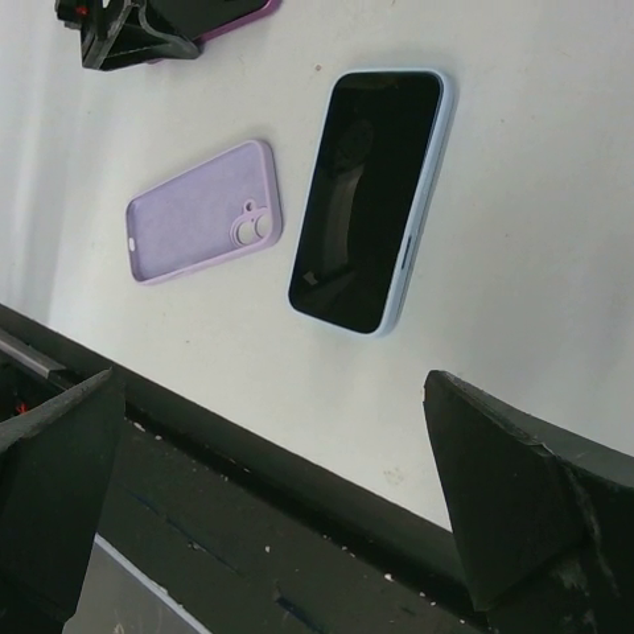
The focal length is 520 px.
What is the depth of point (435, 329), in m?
0.280
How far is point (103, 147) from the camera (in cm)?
46.6
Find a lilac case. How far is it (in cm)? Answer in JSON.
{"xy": [214, 214], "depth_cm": 38.1}
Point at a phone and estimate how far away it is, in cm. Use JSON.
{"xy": [385, 132], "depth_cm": 28.6}
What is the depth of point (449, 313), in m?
0.275
